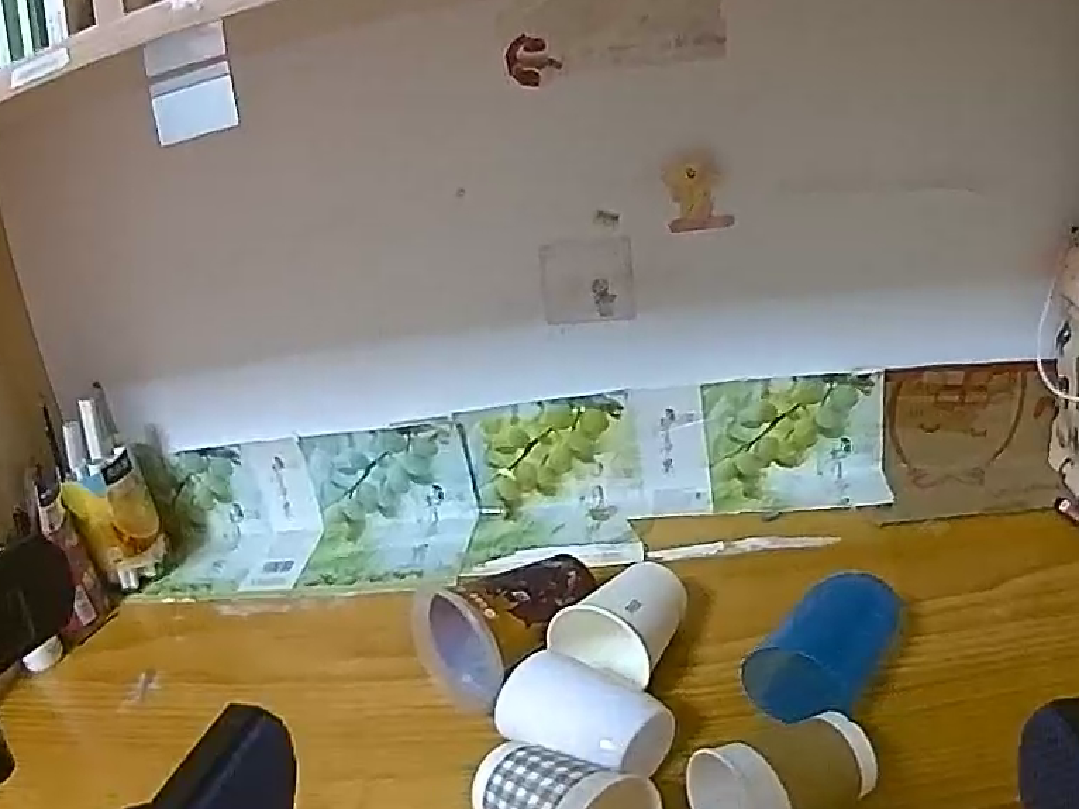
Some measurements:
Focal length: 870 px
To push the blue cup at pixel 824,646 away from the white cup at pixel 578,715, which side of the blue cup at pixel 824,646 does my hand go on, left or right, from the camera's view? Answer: left
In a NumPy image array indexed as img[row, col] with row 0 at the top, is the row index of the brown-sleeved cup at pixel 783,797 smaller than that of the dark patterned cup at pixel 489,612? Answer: no
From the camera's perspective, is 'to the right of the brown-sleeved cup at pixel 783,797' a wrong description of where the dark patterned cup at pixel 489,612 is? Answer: yes
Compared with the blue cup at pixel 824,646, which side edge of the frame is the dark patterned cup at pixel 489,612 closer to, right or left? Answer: left
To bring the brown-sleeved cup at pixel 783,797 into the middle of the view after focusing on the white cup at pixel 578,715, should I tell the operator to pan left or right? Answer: right
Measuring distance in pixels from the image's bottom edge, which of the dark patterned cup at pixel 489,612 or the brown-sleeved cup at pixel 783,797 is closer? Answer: the brown-sleeved cup
